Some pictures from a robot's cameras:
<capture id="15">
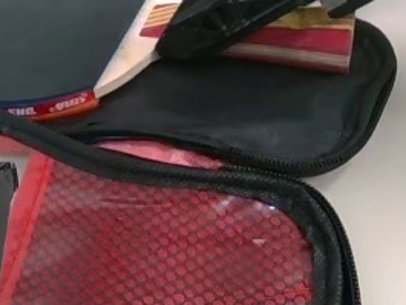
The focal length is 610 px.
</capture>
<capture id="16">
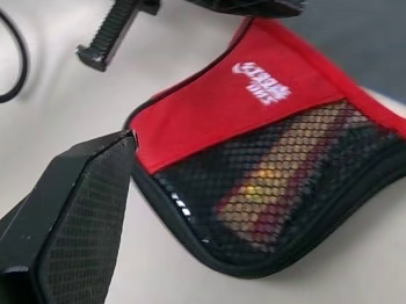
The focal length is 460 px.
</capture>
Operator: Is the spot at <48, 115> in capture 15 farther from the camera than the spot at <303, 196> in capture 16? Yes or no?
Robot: Yes.
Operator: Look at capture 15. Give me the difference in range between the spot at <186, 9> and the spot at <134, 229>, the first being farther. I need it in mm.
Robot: 48 mm.
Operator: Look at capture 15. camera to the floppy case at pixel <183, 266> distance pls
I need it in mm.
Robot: 208 mm.
